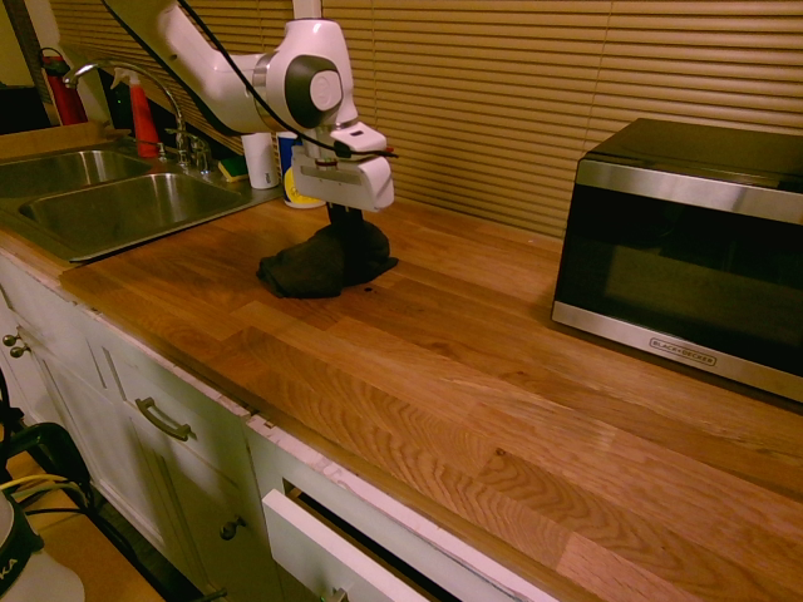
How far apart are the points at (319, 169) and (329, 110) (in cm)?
15.0
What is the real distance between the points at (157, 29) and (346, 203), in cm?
32.1
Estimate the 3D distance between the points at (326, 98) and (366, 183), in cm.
12.5
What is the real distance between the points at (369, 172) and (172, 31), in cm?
27.4
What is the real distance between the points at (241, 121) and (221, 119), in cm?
3.0
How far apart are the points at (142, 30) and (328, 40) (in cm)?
22.3
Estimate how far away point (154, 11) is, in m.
0.47
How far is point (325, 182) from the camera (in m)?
0.76
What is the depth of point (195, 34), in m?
0.57
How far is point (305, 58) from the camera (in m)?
0.58
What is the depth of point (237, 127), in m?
0.64
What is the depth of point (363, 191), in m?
0.71
